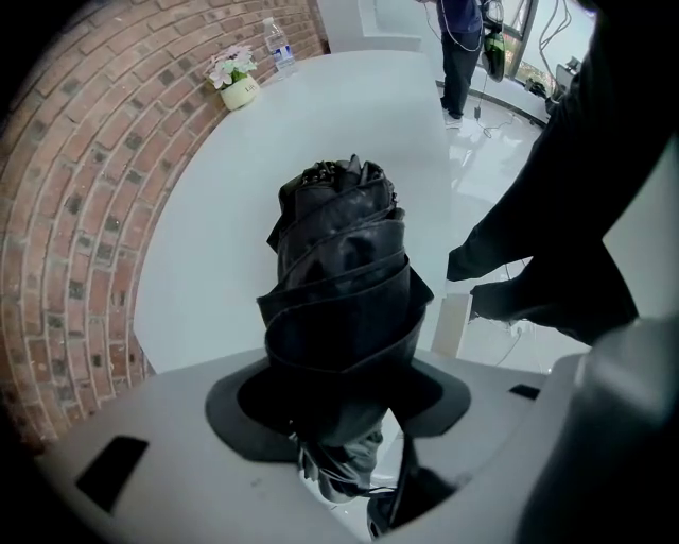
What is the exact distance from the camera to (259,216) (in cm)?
18.9

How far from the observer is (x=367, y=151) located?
7.07 inches

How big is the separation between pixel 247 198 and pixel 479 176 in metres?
1.49

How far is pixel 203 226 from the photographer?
0.700ft

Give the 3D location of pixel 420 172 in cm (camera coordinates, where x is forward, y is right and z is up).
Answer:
(16.1, 9.4, 11.4)

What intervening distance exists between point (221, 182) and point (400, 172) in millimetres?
296

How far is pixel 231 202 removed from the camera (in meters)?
0.21

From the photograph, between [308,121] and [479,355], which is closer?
[308,121]

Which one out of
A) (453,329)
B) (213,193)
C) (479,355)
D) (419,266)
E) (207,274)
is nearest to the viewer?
(419,266)

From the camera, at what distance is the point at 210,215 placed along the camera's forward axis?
0.21 metres

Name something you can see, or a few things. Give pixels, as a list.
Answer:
- folded black umbrella [341,277]

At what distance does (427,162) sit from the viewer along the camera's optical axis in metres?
0.16

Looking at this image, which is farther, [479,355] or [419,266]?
[479,355]

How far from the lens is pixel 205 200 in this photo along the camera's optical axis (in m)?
0.23

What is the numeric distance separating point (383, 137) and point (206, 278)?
318 mm

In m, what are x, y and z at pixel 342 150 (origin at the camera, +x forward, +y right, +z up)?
(0.187, 0.001, 0.160)

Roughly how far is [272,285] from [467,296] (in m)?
0.34

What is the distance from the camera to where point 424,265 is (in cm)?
14.1
